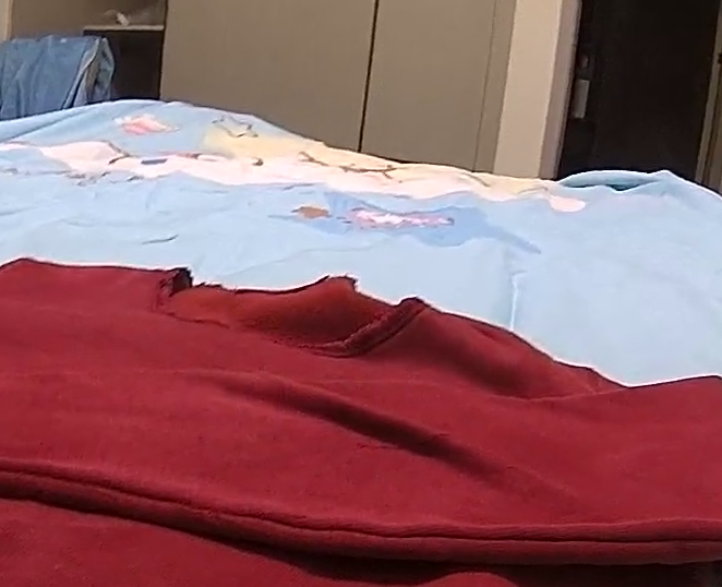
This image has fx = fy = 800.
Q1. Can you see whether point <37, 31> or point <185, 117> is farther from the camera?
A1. point <37, 31>

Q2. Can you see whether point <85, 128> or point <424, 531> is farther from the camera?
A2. point <85, 128>

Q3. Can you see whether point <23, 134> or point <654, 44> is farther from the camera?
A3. point <654, 44>

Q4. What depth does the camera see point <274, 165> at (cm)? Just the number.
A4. 133

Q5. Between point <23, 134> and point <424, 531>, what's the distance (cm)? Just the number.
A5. 134

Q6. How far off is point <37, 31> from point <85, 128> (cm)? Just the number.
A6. 169

